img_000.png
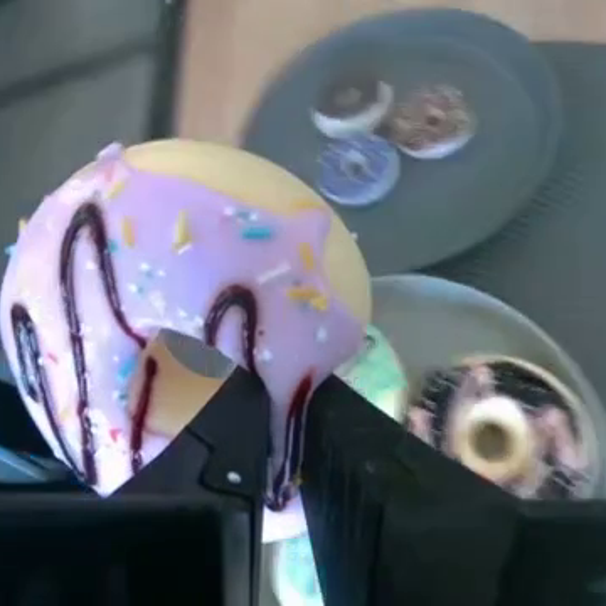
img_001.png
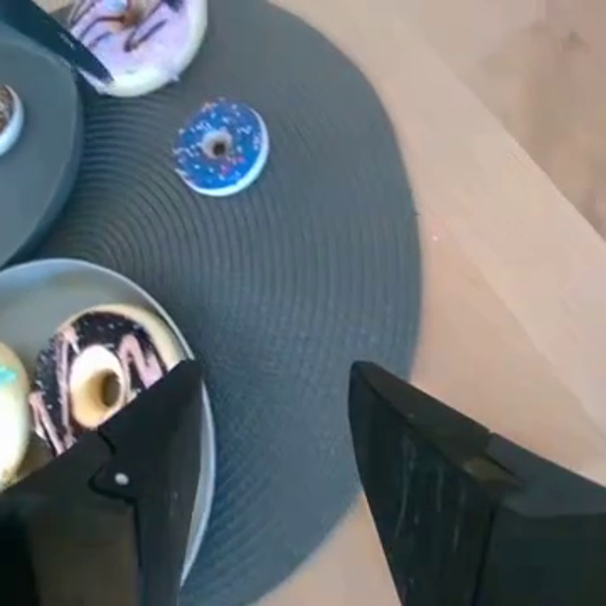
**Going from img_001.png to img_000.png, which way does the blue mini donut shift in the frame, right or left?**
right

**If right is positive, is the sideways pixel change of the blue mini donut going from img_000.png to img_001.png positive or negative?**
negative

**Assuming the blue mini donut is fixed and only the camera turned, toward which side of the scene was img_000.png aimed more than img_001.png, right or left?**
left

